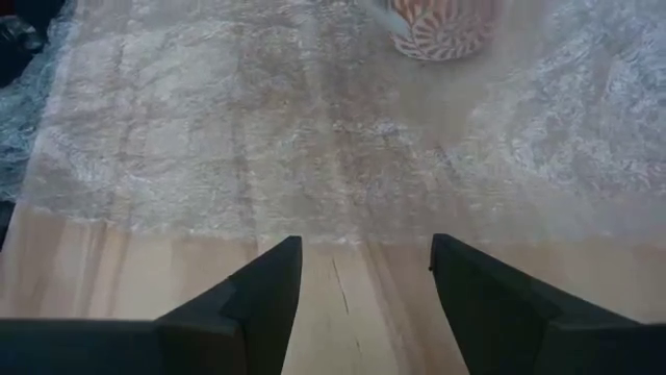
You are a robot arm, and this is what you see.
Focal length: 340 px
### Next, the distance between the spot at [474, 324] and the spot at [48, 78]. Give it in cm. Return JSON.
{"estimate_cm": 34.7}

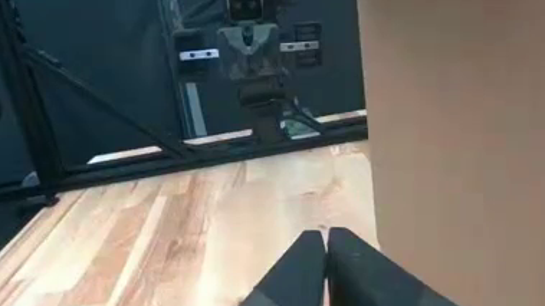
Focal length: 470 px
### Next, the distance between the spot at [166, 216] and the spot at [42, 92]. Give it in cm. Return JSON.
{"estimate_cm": 36.5}

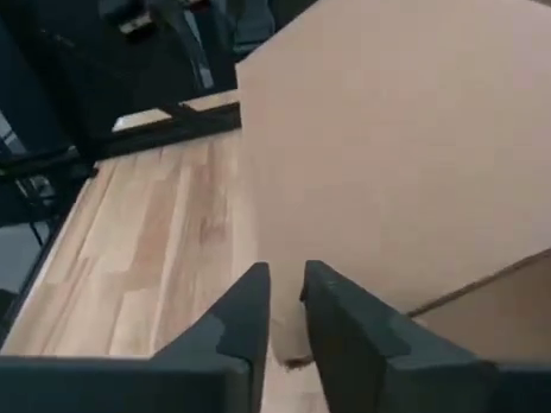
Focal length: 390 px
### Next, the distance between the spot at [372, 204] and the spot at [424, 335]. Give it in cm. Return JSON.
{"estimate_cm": 6.8}

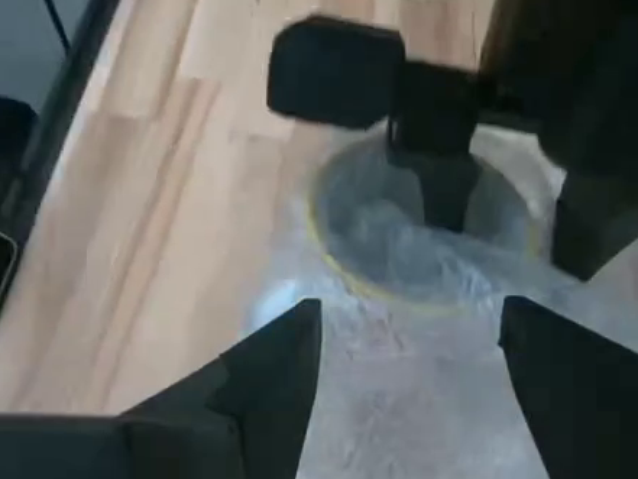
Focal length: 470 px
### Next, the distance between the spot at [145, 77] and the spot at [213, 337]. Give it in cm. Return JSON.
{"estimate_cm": 19.0}

